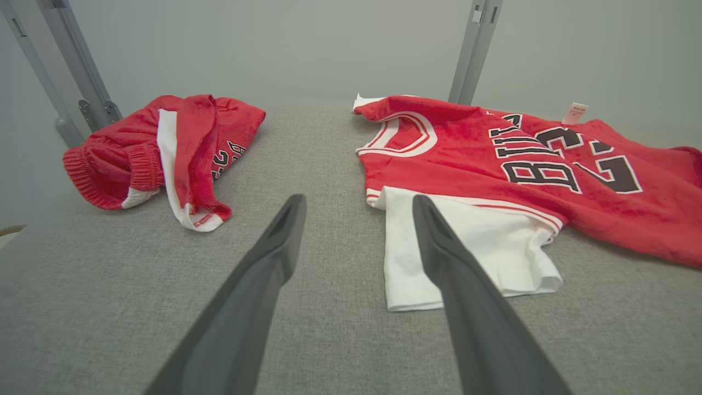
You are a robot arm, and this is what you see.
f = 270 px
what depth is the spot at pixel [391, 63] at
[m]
about 0.697 meters
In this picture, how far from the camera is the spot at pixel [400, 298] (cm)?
about 17.1 centimeters
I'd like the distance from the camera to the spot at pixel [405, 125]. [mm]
about 343 millimeters
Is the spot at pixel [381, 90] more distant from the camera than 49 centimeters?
yes
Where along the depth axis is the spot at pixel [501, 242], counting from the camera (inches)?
about 7.9 inches
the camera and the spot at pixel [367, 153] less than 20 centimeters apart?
no
